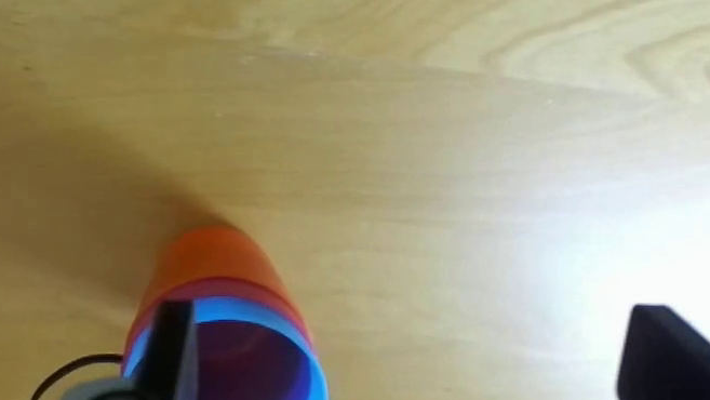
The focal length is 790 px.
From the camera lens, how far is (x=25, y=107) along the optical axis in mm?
350

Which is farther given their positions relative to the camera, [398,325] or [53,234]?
[398,325]

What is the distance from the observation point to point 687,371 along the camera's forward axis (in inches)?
5.60

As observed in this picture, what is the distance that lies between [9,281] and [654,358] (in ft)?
1.035

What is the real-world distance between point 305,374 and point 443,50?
0.536 feet

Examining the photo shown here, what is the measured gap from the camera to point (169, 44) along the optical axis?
354 mm

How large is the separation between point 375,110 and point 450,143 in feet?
0.135

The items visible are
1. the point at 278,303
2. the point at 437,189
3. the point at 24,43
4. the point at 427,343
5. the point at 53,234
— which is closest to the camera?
the point at 278,303

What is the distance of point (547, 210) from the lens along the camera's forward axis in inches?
16.42

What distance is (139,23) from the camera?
34.9 centimetres

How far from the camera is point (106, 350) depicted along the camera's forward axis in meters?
0.395

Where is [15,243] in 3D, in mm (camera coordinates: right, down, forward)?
(-165, 21, 368)

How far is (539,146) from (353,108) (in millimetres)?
95

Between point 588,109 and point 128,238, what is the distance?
233mm

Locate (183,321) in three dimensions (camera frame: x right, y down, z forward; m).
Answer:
(-0.031, 0.022, 0.141)

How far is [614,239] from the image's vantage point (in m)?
0.430

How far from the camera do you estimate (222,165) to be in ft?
1.235

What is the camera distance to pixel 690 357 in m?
0.142

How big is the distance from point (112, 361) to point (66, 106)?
5.27 inches

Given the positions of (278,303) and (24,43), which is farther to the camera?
(24,43)

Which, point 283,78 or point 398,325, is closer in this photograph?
point 283,78

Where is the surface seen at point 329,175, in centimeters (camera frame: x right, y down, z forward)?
(-1.3, -1.2, 38.9)

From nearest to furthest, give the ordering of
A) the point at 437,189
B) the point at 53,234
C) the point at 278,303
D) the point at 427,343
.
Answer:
the point at 278,303 → the point at 53,234 → the point at 437,189 → the point at 427,343
